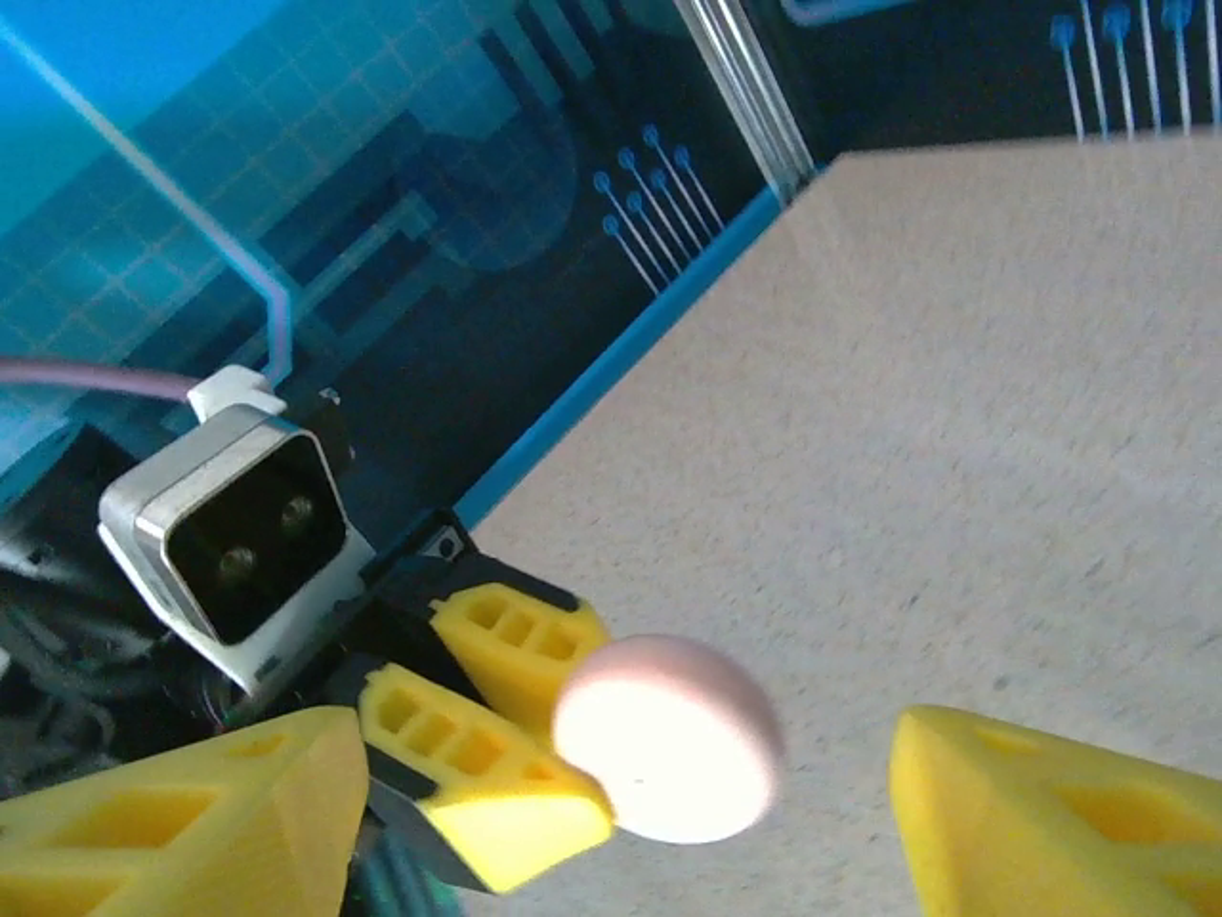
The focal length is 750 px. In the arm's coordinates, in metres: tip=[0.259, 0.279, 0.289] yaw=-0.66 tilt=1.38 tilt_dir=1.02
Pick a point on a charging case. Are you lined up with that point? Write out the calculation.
Charging case: pixel (669, 742)
Going straight down, the gripper lands: below the image
Gap right in the image ~ -0.018 m
Gap up in the image ~ 0.030 m
Image right, in the arm's axes = (cos(yaw), sin(yaw)) = (cos(-0.66), sin(-0.66)) = (0.790, -0.613)
Image up, in the arm's axes = (-sin(yaw), cos(yaw)) = (0.613, 0.790)
Move = gap right * image right + gap up * image up = -0.018 * (0.790, -0.613) + 0.030 * (0.613, 0.790) = (0.004, 0.035) m
Goal = tip + move = (0.259, 0.279) + (0.004, 0.035) = (0.263, 0.314) m
Length of the move = sqrt(0.004**2 + 0.035**2) = 0.035 m
Lined up (within 0.02 m)? 0.035 >= 0.02, so no
